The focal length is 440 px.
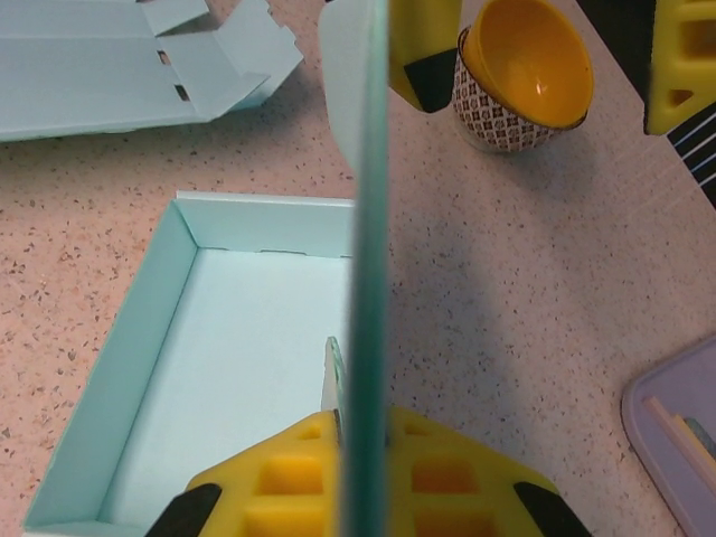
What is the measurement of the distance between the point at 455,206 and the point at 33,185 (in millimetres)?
269

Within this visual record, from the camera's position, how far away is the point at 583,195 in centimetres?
39.1

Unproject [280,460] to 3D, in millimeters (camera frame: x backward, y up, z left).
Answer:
(-69, -30, 13)

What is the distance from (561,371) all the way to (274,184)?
0.226 m

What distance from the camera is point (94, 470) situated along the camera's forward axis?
0.545ft

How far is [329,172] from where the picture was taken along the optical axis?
0.309m

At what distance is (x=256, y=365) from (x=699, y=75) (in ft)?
0.607

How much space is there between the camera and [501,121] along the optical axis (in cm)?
31.6

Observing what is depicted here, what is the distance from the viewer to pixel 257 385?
0.651ft

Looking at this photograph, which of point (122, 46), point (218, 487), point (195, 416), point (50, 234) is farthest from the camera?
point (122, 46)

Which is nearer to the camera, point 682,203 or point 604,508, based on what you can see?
point 604,508

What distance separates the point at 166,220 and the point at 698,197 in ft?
1.681

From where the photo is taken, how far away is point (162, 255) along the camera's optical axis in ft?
0.678

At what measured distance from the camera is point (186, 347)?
21.0cm

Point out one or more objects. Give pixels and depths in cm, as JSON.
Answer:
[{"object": "yellow patterned bowl", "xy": [520, 73], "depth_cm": 36.0}]

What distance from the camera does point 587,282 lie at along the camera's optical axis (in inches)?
13.27

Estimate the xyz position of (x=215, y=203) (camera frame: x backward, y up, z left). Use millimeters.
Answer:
(-211, 34, 70)

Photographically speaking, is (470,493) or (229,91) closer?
(470,493)
